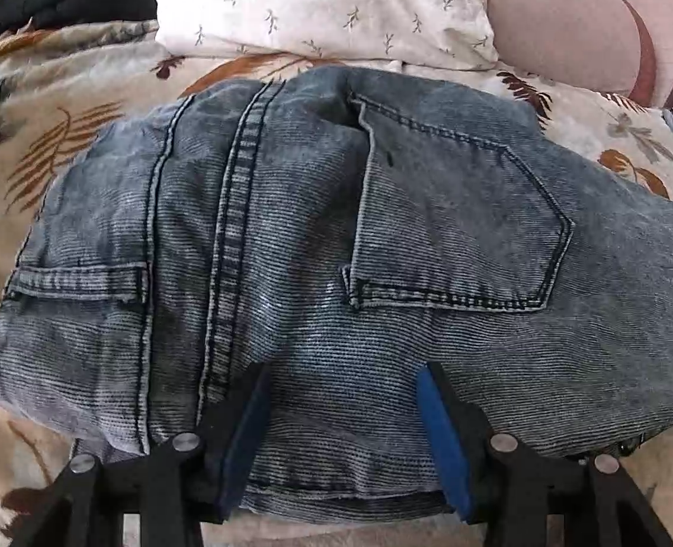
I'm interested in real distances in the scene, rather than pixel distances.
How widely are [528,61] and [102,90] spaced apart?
53.9 cm

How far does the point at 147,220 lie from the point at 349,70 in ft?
0.451

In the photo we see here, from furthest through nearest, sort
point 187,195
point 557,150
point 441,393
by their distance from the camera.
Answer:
point 557,150
point 187,195
point 441,393

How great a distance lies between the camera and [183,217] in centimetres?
11.5

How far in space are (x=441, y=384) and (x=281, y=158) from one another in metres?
0.094

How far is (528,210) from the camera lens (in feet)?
0.554

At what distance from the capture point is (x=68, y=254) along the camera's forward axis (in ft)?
0.337

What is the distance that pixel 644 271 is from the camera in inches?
6.48

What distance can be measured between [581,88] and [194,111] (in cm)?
58.2

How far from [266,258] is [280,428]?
5.4 cm

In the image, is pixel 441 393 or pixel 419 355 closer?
pixel 441 393

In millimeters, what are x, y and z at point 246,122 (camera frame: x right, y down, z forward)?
(-36, -60, 134)

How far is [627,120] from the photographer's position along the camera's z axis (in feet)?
1.223

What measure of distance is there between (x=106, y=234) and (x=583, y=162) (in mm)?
272

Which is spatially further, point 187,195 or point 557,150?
point 557,150

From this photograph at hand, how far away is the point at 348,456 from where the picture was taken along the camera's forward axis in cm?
9.5

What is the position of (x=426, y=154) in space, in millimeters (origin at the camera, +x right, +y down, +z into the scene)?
(43, -57, 164)

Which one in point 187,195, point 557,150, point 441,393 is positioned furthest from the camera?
point 557,150

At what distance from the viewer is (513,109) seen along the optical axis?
0.208 metres

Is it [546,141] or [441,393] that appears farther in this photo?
[546,141]

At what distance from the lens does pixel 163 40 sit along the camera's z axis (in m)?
0.298

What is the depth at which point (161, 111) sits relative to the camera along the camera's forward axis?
145 millimetres

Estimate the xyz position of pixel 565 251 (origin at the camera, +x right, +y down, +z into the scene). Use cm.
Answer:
(11.9, -1.2, 16.2)
